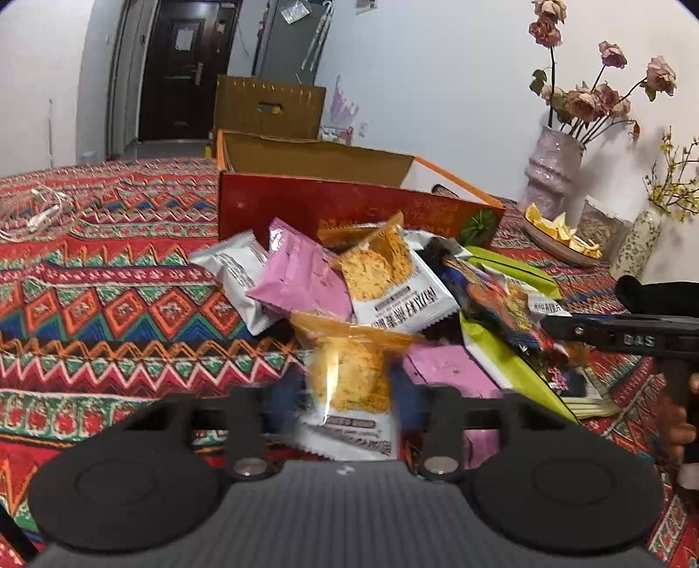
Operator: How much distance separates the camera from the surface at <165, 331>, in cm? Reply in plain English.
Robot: Around 17.7 cm.
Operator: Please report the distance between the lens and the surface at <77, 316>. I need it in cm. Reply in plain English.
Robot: Around 16.1 cm.
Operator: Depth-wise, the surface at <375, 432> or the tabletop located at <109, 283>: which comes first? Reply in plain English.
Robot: The surface at <375, 432>, by the look of it.
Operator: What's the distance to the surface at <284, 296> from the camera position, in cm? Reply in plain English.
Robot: The camera is 18.5 cm from the surface at <284, 296>.
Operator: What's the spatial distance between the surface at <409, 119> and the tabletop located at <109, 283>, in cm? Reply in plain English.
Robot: 151.2 cm
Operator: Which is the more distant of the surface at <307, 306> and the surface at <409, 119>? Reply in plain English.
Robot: The surface at <409, 119> is more distant.
